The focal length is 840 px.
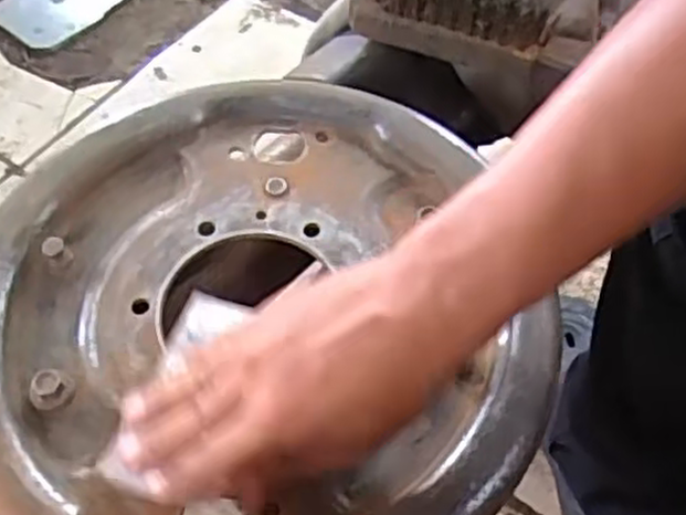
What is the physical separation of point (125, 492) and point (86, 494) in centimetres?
1.7

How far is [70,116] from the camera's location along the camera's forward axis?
100.5 cm

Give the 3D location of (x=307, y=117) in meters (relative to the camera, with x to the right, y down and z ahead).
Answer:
(-0.021, -0.081, 0.492)

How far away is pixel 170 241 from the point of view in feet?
1.474

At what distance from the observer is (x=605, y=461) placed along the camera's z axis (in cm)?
58.9

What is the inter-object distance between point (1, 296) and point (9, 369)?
0.128 feet

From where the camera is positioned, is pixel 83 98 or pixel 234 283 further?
pixel 83 98

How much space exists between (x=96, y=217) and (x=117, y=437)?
0.449ft

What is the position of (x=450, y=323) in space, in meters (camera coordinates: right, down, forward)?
(0.042, 0.026, 0.326)

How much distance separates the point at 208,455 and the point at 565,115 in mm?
200

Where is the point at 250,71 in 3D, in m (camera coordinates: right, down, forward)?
(-0.118, -0.237, 1.077)

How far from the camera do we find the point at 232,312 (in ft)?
1.366

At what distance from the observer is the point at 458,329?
1.070 ft

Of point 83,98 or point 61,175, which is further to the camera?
point 83,98

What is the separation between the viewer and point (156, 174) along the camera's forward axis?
1.571 ft

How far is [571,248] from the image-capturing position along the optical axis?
0.324 metres

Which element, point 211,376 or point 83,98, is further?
point 83,98

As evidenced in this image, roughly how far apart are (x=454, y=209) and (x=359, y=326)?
61 millimetres

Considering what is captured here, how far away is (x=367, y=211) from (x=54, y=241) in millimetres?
166

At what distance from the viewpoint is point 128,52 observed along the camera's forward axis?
41.50 inches

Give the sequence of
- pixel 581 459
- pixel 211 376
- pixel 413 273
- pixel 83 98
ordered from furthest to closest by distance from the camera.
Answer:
pixel 83 98, pixel 581 459, pixel 211 376, pixel 413 273

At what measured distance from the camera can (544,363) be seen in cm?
39.5

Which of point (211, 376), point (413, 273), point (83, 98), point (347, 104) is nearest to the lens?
point (413, 273)
